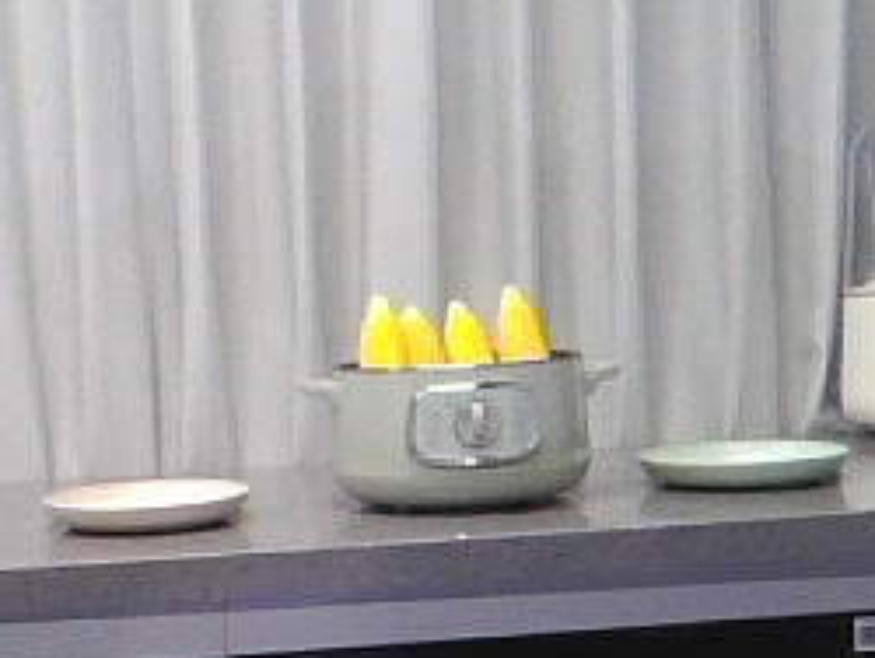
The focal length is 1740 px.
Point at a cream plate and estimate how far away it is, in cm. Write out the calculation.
Position in the image: (145, 498)
Opposite edges: (43, 505), (243, 505)
Span in pixels = 243 − 43 = 200 px
Real span ≈ 18.3 cm
Distance = focal length × real span / span in pixels = 1740 × 18.3 / 200 = 159.2 cm
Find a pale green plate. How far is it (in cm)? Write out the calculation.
Position in the image: (740, 460)
Opposite edges: (642, 465), (841, 465)
Span in pixels = 841 − 642 = 199 px
Real span ≈ 17.9 cm
Distance = focal length × real span / span in pixels = 1740 × 17.9 / 199 = 156.5 cm
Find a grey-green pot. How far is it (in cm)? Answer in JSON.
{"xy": [467, 432], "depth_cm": 152.8}
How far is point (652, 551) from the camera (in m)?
1.46
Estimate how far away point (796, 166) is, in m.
2.05
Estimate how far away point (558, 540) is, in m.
1.45
